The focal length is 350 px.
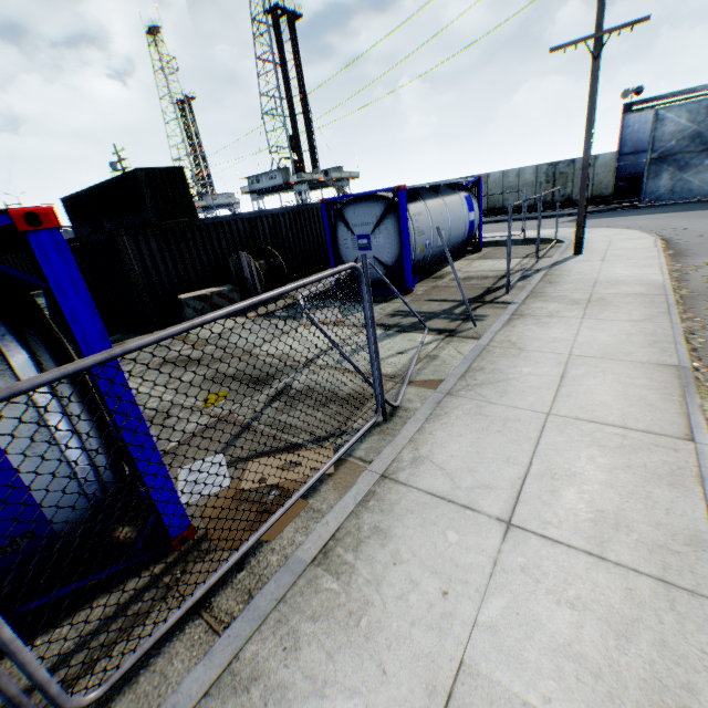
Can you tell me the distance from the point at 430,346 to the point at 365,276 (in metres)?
3.25

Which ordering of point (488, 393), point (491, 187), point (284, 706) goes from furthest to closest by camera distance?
point (491, 187), point (488, 393), point (284, 706)

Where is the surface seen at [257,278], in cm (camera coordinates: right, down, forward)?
(-317, -248, 1158)

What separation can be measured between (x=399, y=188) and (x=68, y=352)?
8.97 meters

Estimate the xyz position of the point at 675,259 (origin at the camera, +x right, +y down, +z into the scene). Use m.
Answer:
(9.79, -2.88, 10.78)

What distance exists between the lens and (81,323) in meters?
2.54

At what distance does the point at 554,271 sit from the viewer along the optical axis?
10719mm

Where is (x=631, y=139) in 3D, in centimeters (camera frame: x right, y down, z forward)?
(1826, -1411, 2333)

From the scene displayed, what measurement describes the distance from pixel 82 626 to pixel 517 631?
3.30 metres

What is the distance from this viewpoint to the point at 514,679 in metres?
2.14

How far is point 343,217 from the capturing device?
1123cm

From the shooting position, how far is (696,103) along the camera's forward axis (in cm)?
2120

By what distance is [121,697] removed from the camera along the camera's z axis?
2.34m

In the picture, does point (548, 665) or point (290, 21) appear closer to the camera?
point (548, 665)

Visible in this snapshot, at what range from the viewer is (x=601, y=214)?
23.1 m

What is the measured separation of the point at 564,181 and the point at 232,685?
32715 millimetres

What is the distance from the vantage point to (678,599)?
2404mm

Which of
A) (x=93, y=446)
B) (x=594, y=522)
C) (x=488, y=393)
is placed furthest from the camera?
(x=488, y=393)

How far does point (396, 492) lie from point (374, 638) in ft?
4.36

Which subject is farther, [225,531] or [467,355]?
[467,355]

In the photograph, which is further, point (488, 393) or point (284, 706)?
point (488, 393)

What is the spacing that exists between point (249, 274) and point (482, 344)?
8.16m

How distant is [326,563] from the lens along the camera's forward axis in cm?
301
